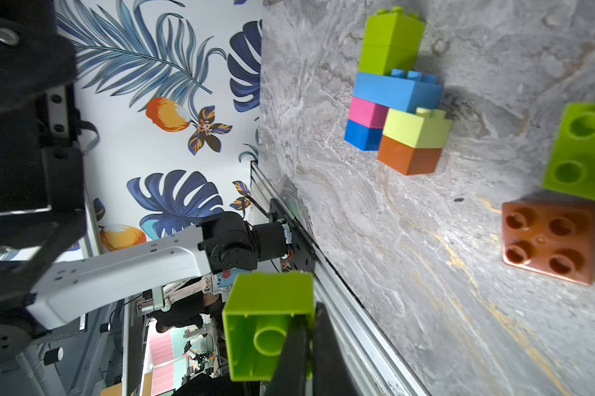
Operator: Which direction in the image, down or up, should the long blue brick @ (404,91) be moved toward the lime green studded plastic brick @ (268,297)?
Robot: down
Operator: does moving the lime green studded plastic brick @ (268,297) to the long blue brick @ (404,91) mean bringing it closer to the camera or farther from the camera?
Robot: farther
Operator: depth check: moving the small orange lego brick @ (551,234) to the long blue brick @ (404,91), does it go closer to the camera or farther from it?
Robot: farther
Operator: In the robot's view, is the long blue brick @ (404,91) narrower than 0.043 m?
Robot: yes
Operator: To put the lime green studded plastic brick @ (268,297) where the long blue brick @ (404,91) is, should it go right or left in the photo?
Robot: right
